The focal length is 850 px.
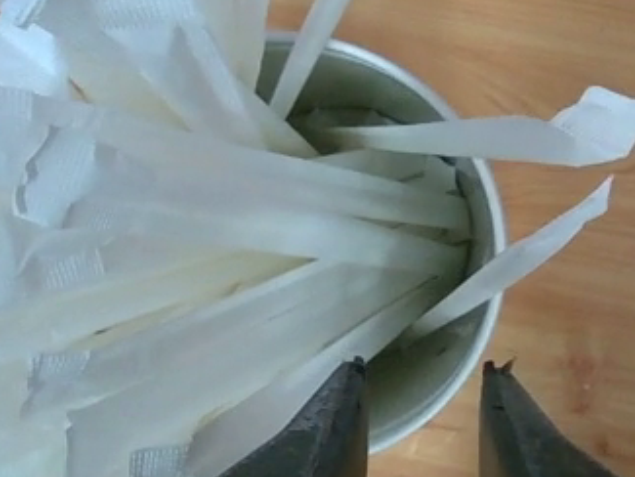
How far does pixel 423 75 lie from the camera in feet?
1.146

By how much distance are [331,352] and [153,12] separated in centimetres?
10.7

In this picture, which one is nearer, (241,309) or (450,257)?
(241,309)

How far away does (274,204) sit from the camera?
7.26 inches

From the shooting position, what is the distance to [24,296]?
0.136m

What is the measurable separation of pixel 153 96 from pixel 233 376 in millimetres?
57

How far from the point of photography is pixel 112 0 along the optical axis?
0.118 m

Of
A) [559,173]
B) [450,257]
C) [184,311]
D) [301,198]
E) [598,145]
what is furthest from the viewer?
[559,173]

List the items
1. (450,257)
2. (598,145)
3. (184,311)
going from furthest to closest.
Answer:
(450,257) → (184,311) → (598,145)

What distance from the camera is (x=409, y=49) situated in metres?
0.350

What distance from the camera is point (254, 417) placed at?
0.178 m

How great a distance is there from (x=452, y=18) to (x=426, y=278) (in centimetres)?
15.1

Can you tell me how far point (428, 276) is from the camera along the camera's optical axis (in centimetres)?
23.8

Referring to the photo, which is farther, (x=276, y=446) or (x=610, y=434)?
(x=610, y=434)

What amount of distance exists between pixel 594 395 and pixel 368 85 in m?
0.197

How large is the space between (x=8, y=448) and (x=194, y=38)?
2.77 inches

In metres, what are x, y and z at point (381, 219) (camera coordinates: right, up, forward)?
(0.018, 0.005, 0.231)

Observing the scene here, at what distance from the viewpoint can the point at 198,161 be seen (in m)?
0.161

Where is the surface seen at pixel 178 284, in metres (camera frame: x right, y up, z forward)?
(-0.026, -0.009, 0.165)

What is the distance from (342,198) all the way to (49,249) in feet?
0.307

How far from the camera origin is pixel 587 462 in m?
0.096

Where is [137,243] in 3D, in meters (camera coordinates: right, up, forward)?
(-0.030, -0.001, 0.148)

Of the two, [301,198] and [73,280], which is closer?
[73,280]
